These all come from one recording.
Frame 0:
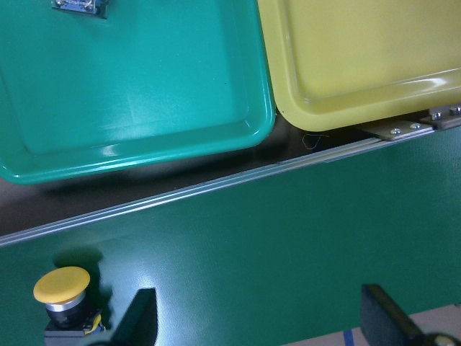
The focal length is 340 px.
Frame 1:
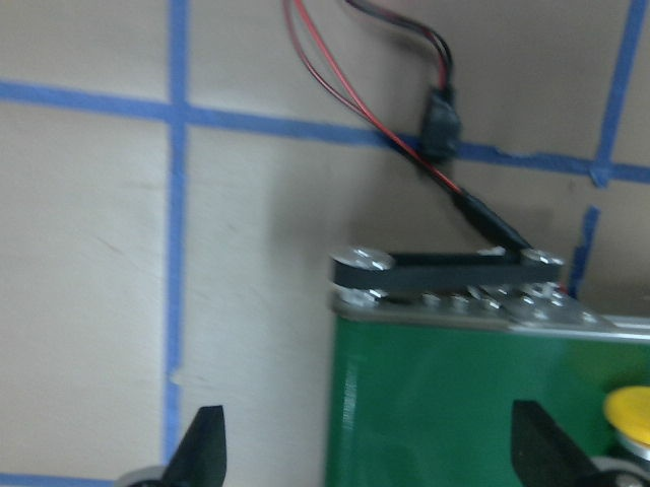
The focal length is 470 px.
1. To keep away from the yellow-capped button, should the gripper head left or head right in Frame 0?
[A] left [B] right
[B]
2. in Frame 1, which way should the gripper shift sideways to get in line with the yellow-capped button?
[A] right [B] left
[A]
